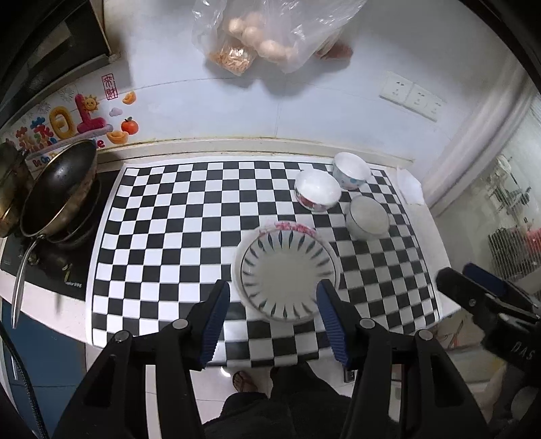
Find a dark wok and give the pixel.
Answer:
[57, 192]

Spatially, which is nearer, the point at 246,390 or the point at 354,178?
the point at 354,178

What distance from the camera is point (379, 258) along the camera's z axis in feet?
1.533

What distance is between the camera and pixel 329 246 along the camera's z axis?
0.416m

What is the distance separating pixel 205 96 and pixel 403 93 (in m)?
0.556

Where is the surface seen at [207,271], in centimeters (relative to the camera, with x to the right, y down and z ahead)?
(-13.0, 8.5, 40.2)

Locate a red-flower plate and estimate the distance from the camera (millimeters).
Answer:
[294,227], 430 millimeters

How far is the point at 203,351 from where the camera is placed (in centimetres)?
6.8

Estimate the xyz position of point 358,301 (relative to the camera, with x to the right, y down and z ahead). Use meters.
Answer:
(0.190, 0.158, 0.406)

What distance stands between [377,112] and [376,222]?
339mm

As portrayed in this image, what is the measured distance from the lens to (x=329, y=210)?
0.520 m

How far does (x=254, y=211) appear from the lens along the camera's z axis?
0.490m

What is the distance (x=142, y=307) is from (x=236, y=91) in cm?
54.2

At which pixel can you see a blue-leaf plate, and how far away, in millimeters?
[287,274], 402 millimeters

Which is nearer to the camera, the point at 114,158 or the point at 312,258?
the point at 312,258

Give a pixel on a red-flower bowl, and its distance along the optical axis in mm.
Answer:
(317,194), 477 mm

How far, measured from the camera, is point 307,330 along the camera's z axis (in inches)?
14.39

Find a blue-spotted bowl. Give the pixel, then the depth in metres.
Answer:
(351, 169), 0.538 metres

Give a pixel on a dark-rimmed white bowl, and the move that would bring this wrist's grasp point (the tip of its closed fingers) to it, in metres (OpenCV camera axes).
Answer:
(368, 217), offset (0.232, -0.064, 0.330)

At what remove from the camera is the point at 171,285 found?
14.76 inches

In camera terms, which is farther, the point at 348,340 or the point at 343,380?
the point at 343,380

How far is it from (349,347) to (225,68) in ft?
1.613

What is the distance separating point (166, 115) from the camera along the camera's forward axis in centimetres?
45.9
